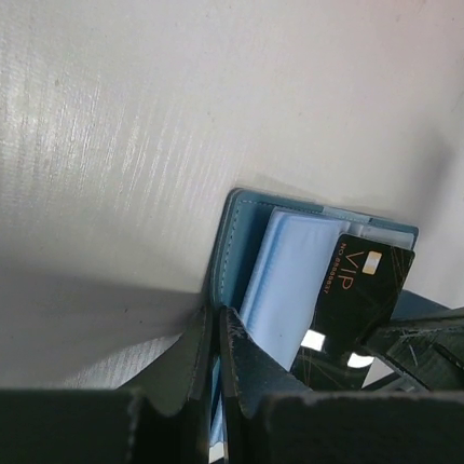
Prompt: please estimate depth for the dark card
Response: 19.7 centimetres.

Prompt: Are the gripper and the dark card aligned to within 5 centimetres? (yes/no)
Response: No.

